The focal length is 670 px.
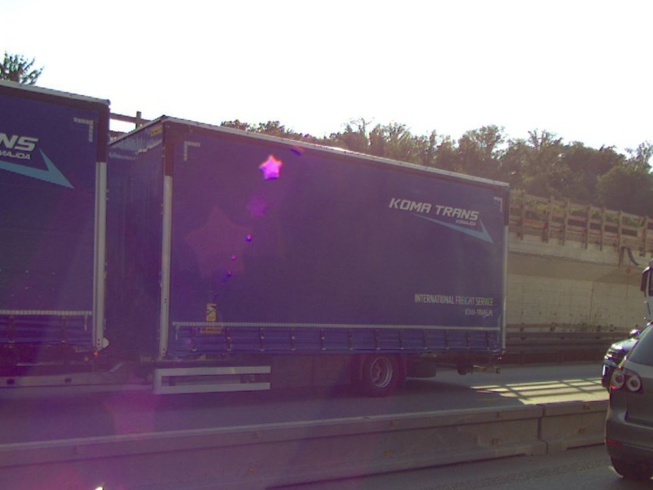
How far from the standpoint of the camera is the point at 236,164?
32.6 ft

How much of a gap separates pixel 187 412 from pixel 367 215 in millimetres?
4759

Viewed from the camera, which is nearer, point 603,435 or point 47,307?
point 603,435

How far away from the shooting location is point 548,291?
29893mm

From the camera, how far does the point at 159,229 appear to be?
9.24m

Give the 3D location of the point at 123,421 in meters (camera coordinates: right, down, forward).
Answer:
(-2.38, 2.00, 7.52)

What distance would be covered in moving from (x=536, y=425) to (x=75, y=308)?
5.60 m

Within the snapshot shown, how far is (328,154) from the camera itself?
36.7ft

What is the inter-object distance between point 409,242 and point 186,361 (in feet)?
15.4

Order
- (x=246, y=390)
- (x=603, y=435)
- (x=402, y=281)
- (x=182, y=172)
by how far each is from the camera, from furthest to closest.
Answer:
(x=402, y=281) > (x=246, y=390) > (x=182, y=172) > (x=603, y=435)

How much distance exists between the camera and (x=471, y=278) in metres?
13.5

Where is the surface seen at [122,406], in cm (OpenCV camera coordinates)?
(-272, 208, 858)

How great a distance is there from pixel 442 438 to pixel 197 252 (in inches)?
171

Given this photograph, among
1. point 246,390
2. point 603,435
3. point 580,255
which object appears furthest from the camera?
point 580,255

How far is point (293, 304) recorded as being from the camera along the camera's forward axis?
1054cm

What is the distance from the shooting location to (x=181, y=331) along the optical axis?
9.17 metres

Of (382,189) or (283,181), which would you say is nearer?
(283,181)

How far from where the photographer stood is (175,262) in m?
9.19

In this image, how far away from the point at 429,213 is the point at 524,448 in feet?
20.0

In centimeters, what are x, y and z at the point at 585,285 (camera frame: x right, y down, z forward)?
(1117, 180, 3194)

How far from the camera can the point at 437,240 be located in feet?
42.5

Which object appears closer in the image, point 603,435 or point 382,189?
point 603,435

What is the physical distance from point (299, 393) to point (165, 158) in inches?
166
